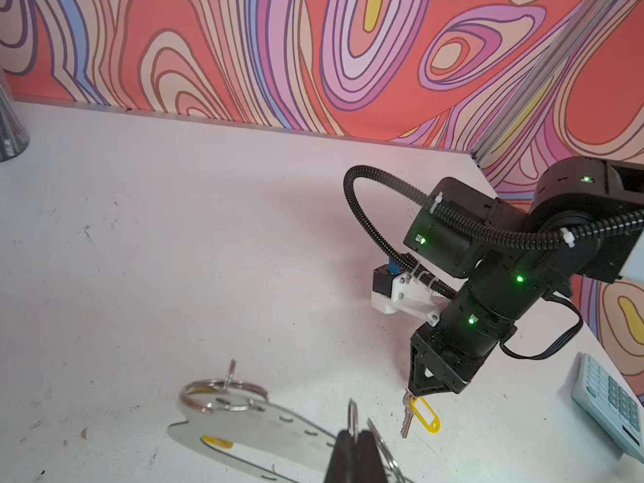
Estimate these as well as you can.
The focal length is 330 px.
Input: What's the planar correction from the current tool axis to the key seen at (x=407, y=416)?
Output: right 7.0 cm, down 24.7 cm
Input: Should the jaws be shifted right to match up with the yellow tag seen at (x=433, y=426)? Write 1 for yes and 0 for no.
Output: 1
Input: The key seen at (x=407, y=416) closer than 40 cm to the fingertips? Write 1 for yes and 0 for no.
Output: 1
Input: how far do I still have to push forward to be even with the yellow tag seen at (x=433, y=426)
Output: about 22.0 cm
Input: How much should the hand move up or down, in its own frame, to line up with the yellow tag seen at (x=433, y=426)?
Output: down 26.4 cm
